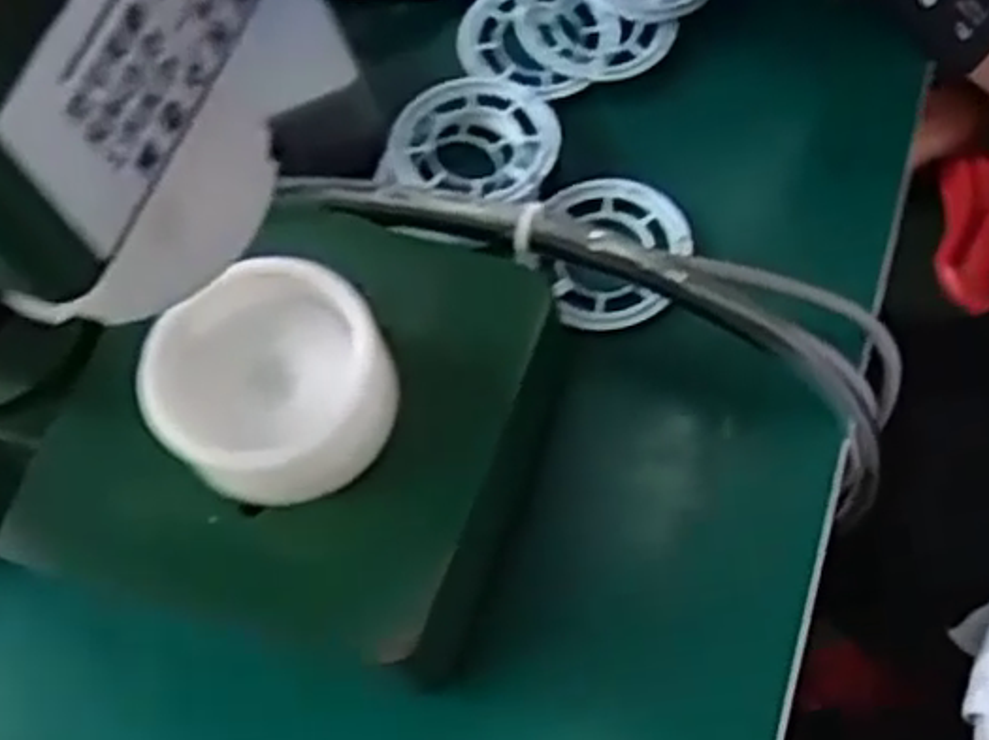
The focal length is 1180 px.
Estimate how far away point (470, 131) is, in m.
0.401
